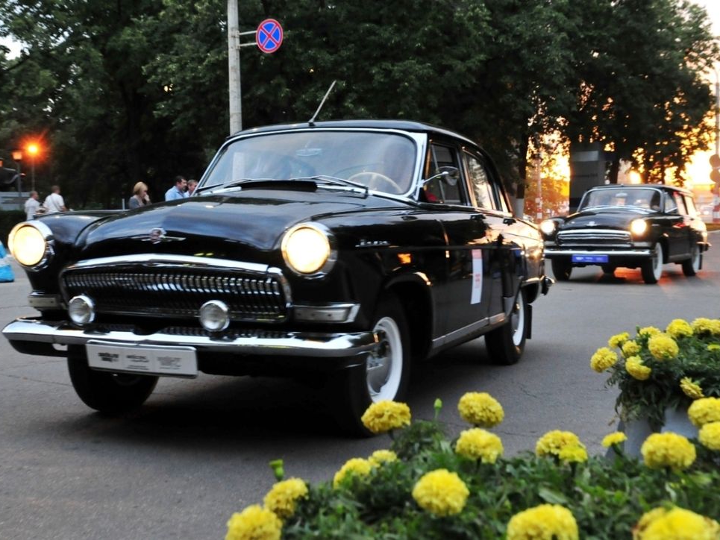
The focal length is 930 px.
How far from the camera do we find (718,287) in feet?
48.0

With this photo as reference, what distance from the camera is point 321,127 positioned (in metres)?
6.07

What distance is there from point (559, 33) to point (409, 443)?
28.4m

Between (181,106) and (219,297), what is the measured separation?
23.2 metres

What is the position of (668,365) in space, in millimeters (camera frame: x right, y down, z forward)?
(1244, 383, 3706)

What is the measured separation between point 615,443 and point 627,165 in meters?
43.2

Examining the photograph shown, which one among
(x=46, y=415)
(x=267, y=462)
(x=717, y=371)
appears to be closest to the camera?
(x=717, y=371)

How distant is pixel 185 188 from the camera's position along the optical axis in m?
18.6

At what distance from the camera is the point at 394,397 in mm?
4970

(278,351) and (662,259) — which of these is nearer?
(278,351)

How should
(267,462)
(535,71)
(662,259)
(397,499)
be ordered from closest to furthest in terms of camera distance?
(397,499), (267,462), (662,259), (535,71)

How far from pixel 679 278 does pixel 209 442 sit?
14.0m

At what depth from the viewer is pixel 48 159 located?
50167 mm

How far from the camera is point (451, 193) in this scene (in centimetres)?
622

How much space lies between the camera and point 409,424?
2517mm

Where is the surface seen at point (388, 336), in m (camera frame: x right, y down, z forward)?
(0.15, 0.36, 4.92)

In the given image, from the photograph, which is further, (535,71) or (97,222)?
(535,71)

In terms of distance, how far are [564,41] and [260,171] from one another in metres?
24.7

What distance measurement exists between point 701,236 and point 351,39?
11.7 metres

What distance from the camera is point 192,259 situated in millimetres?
4431

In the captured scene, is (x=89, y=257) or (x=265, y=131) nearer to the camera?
(x=89, y=257)

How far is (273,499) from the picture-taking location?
6.63ft

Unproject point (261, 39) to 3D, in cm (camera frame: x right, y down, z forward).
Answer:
(-213, -498, 2011)
